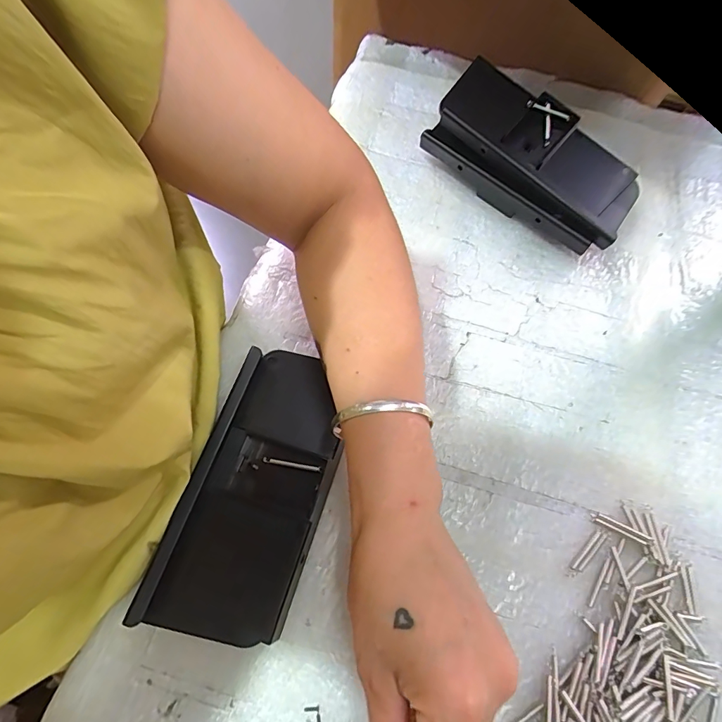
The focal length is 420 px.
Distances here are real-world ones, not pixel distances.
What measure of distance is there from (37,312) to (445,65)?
1.536ft

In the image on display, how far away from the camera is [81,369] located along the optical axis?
5.75 inches

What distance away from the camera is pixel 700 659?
24.0cm

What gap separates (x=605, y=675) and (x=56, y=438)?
11.81 inches

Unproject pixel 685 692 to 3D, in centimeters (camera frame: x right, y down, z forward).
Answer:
(18.0, 18.4, 23.1)

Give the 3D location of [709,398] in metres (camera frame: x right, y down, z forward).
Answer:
(0.256, 0.028, 0.304)

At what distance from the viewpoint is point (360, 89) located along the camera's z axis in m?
0.40

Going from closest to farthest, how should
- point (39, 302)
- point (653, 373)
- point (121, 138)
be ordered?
point (39, 302) < point (121, 138) < point (653, 373)

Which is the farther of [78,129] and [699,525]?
[699,525]

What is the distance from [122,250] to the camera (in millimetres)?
162

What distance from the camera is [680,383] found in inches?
12.15

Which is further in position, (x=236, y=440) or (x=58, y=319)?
(x=236, y=440)

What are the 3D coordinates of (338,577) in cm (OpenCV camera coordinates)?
(-1.4, 13.4, 25.7)

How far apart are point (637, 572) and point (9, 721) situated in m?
0.50

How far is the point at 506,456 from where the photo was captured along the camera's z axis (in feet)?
0.93

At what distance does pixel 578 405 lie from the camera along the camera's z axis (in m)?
0.30

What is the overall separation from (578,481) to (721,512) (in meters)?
0.10

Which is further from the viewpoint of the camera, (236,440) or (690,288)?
(690,288)

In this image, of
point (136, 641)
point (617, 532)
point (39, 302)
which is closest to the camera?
point (39, 302)

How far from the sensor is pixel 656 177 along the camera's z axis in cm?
38.6

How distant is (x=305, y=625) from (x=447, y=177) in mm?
364

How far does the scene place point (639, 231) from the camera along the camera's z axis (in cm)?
35.7

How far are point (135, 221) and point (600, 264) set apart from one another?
343 mm
